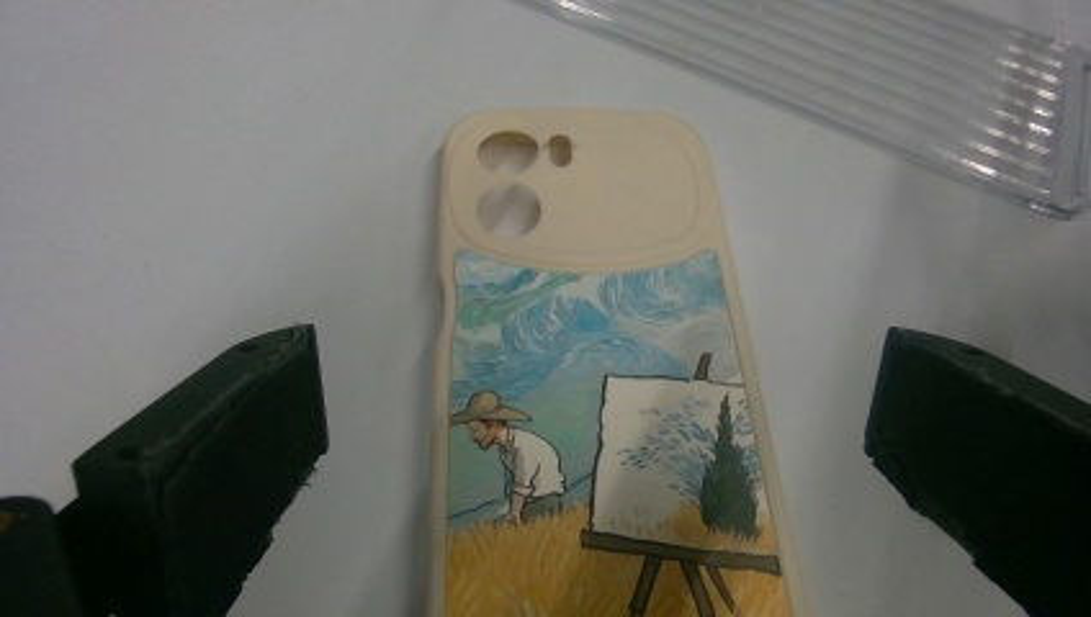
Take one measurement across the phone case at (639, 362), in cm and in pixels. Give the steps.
Physical size ≈ 8.1 cm
Edge pixels: (438, 362), (752, 362)
Apparent size = 752 − 438 = 314 px
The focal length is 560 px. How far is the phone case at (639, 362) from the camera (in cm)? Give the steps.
Distance = focal length × physical size / apparent size = 560 × 8.1 / 314 = 14.4 cm
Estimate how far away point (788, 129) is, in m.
0.20
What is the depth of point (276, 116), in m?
0.18
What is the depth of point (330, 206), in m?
0.17
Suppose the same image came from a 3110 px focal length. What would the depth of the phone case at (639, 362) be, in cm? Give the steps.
Distance = focal length × physical size / apparent size = 3110 × 8.1 / 314 = 80.2 cm
